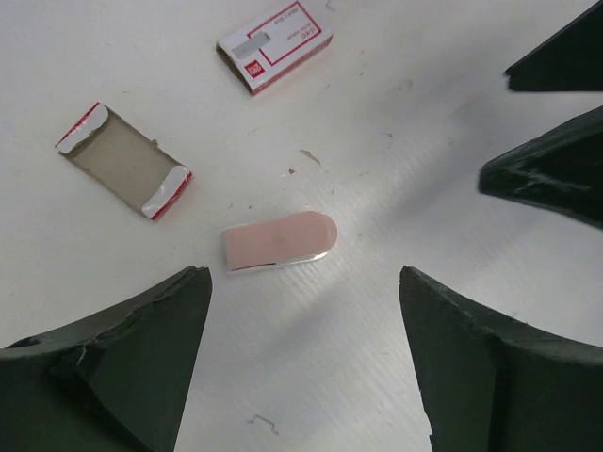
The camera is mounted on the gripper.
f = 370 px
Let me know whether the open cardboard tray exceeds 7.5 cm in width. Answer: no
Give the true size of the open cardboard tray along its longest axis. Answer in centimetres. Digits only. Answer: 7.6
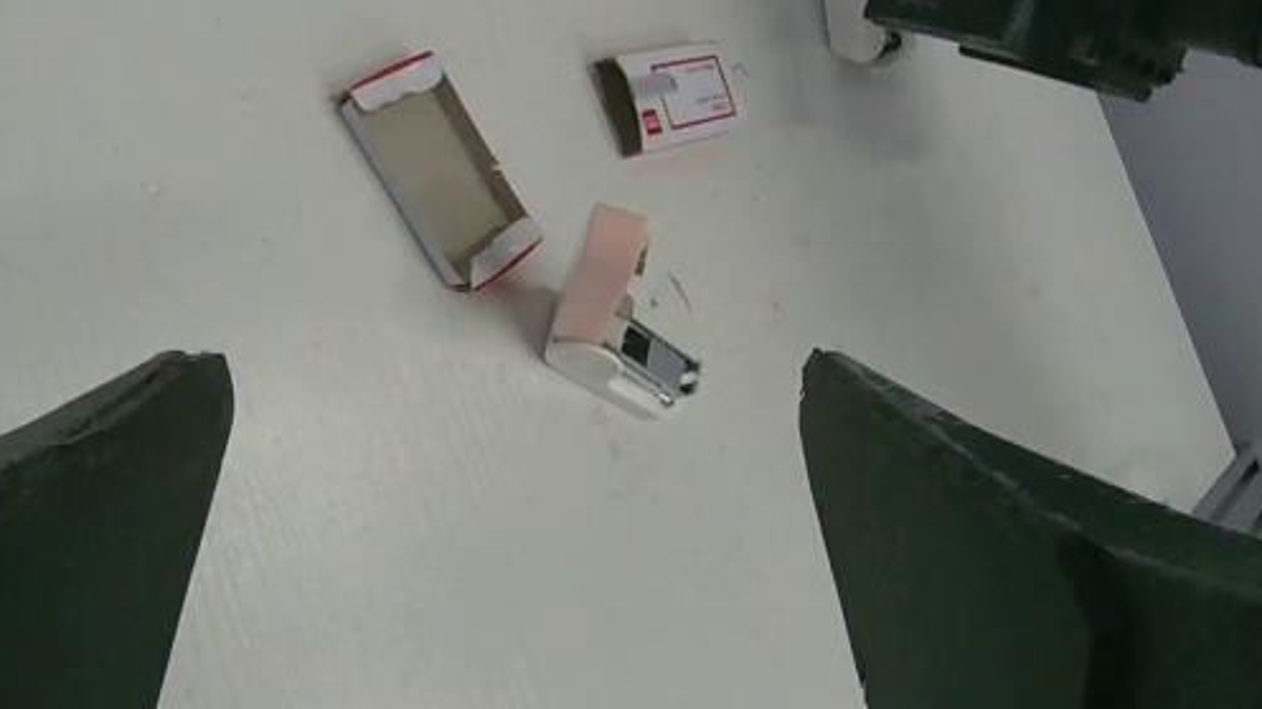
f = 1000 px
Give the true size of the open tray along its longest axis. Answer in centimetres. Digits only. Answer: 7.6
